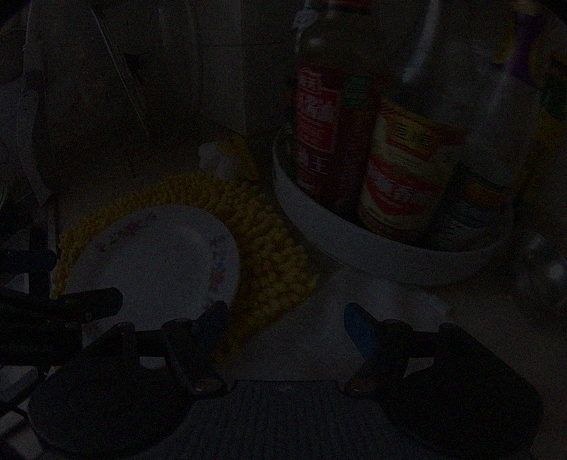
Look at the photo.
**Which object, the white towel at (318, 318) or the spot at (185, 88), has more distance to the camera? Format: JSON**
{"estimate": "spot at (185, 88)"}

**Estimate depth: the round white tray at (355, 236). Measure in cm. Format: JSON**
{"estimate_cm": 19.0}

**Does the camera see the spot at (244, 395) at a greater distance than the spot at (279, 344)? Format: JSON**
{"estimate": false}

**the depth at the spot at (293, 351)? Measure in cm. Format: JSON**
{"estimate_cm": 17.5}

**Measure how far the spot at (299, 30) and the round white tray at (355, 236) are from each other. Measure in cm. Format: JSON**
{"estimate_cm": 17.9}

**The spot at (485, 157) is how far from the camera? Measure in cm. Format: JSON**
{"estimate_cm": 13.5}

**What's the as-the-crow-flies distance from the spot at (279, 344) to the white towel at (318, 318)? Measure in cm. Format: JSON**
{"estimate_cm": 3.5}

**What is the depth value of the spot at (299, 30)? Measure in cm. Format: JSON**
{"estimate_cm": 16.7}

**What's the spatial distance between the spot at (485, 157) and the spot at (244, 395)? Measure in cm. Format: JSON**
{"estimate_cm": 19.3}

